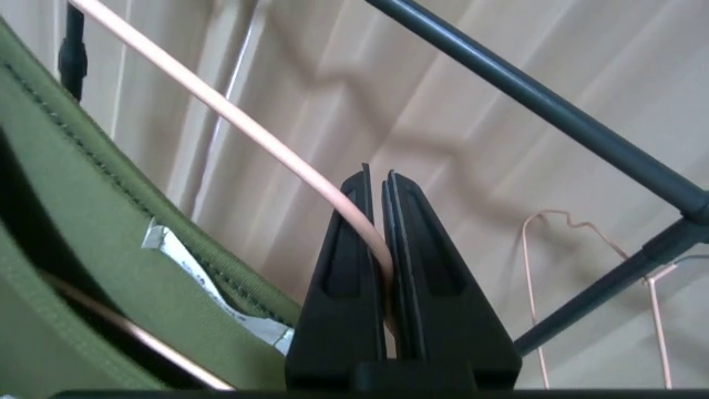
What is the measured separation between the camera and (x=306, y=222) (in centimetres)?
70.6

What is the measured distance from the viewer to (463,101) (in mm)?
507

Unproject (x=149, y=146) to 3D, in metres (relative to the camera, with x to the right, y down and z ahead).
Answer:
(-0.392, -0.103, 0.684)

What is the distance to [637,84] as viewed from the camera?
42.6cm

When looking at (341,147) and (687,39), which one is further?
(341,147)

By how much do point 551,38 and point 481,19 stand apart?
86mm

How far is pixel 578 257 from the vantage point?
1.800 ft

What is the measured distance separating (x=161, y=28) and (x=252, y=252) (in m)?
0.471

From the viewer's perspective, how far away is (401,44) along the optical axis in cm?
49.2

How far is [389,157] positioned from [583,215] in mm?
299

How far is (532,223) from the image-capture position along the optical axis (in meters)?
0.550

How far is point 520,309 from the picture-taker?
0.619 meters

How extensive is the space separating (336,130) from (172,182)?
401 mm

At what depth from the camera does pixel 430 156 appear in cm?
56.6

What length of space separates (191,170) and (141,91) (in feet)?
0.573

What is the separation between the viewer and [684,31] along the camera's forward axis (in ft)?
1.281

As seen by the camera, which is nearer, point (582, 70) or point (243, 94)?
point (582, 70)

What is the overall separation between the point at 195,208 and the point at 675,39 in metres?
0.845

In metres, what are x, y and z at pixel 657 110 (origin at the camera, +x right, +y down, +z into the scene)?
(0.370, -0.110, 0.433)

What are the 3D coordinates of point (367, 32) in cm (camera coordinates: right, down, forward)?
(1.9, -23.3, 49.7)
